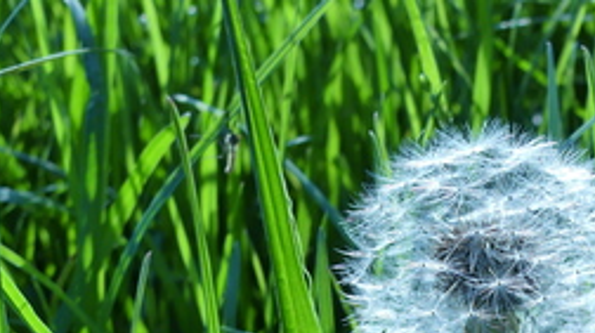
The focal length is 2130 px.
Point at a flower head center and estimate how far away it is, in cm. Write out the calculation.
Location: (485, 270)
Opposite edges: (437, 239), (532, 298)
Size in the image = √((532 − 437)² + (298 − 239)²) = 112 px
True size ≈ 1.6 cm
Distance = focal length × true size / size in the image = 2130 × 1.6 / 112 = 30.4 cm
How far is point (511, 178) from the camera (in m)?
0.332
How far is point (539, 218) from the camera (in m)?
0.325
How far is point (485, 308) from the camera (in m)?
0.309
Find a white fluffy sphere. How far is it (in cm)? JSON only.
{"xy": [487, 256], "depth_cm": 31.1}
